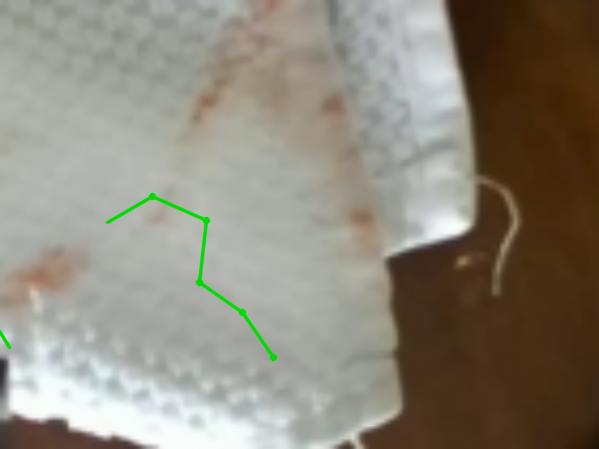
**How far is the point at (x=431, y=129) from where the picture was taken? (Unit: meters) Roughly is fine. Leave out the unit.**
0.19

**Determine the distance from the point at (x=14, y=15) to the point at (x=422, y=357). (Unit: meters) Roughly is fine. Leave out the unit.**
0.10

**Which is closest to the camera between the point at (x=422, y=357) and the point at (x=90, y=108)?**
point at (x=90, y=108)

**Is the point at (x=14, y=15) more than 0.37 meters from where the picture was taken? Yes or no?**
no

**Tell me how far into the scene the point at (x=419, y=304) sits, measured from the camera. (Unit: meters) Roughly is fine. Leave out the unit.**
0.21

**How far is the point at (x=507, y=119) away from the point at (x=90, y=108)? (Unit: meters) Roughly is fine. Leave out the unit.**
0.07

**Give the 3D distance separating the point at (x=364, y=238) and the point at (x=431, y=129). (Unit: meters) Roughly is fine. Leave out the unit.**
0.02

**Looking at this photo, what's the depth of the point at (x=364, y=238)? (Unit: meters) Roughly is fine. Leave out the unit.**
0.19

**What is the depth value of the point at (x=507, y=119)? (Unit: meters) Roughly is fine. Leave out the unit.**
0.19

